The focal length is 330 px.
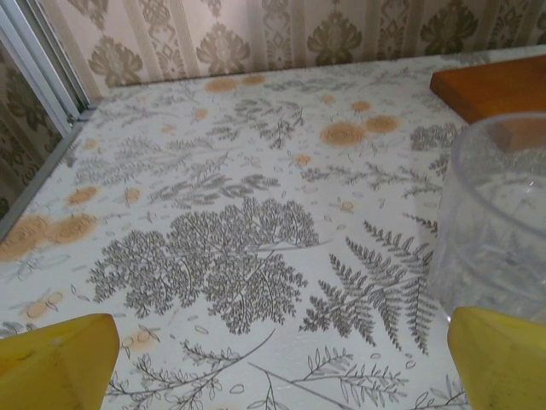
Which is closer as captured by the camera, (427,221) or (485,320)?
(485,320)

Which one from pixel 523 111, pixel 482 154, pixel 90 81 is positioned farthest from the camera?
pixel 90 81

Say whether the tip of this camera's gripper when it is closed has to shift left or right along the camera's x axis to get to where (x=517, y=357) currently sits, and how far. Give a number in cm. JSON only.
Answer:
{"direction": "right", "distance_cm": 4.8}

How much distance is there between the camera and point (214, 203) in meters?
0.26

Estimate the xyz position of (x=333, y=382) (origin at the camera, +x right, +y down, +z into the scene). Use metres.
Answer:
(0.029, 0.087, 0.163)

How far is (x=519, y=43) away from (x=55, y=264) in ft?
1.85

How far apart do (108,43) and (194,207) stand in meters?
0.29

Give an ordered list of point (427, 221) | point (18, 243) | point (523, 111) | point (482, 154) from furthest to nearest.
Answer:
point (523, 111)
point (18, 243)
point (427, 221)
point (482, 154)

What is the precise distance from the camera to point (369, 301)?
0.627 feet

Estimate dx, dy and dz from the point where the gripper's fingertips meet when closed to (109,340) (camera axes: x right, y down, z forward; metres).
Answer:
(-0.048, 0.003, -0.002)

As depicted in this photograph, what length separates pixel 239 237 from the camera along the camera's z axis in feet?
0.77

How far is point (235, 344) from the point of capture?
181 mm

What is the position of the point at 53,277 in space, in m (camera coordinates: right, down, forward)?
(-0.152, 0.049, 0.225)

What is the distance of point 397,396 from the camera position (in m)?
0.16

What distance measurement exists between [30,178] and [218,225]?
282 millimetres

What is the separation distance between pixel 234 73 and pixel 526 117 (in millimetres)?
360

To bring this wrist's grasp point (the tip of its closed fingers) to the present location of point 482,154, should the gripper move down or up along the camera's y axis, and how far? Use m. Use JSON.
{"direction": "up", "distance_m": 0.060}

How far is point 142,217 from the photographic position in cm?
25.8

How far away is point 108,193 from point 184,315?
145mm

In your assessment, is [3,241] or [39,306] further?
[3,241]

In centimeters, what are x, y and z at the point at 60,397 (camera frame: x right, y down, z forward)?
(-4.7, 4.2, 7.2)

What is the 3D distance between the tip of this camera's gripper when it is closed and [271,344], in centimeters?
9.4

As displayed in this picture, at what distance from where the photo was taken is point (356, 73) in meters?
0.40

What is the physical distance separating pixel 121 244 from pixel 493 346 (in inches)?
9.09

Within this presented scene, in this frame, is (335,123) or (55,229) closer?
(55,229)

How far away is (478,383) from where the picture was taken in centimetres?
8.2

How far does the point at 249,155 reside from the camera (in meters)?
0.30
